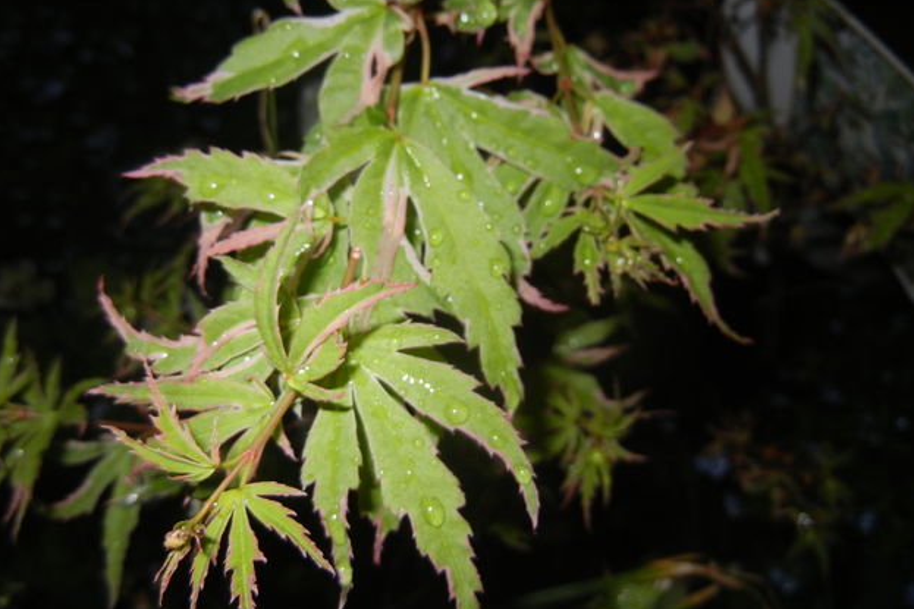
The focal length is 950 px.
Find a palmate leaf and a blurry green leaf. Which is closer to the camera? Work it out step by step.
Palmate leaf: at (408, 452), depth ≈ 16.1 cm
Blurry green leaf: at (637, 125), depth ≈ 20.3 cm
Depths: 16.1 < 20.3
Answer: palmate leaf
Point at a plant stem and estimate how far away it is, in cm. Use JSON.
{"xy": [558, 50], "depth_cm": 21.3}
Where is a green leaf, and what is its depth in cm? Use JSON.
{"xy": [420, 493], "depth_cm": 16.0}
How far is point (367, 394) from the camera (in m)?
0.165
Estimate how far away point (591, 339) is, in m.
0.263
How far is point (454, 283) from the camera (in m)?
0.167
